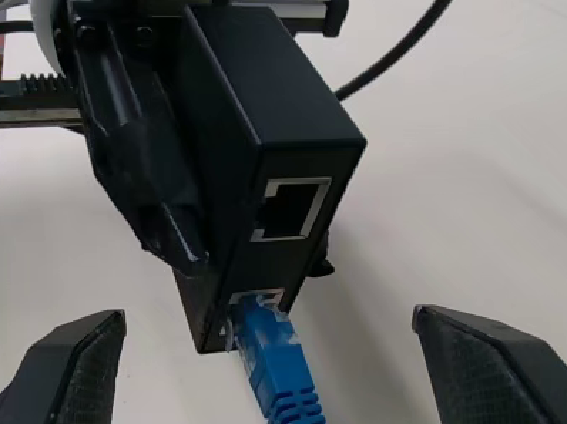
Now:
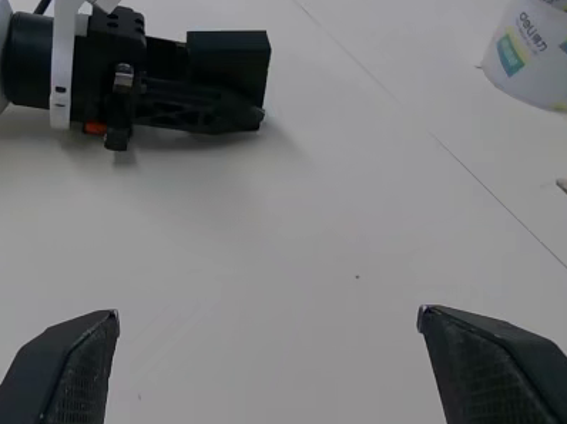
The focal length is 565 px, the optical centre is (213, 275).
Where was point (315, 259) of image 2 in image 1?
[561, 221]
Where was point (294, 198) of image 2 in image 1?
[520, 160]
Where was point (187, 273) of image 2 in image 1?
[419, 251]
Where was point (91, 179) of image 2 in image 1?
hidden
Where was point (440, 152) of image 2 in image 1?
out of view
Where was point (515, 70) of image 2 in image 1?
out of view
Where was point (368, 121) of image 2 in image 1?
out of view
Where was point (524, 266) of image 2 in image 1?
out of view
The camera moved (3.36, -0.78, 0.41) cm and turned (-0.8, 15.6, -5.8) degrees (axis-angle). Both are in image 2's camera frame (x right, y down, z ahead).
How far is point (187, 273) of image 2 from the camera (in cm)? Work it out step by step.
Match in image 1: (419, 251)
Lens distortion: small
With the camera's turn undone = (419, 251) rotated by (0.8, -15.6, 5.8) degrees = (259, 257)
Disparity in x = 259 - 187 = 72 px
Pixels from centre = 259 - 213 = 46 px
Depth = (focal length * move right - pixels from centre * move ahead) / disparity = (565 * 3.36 - 46 * 0.41) / 72 = (1898.4 - 18.86) / 72 = 1879.54 / 72 = 26.1 cm
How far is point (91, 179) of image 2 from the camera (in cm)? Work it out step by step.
Match in image 1: hidden, so can't triangulate
Depth by eye: about 29.2 cm
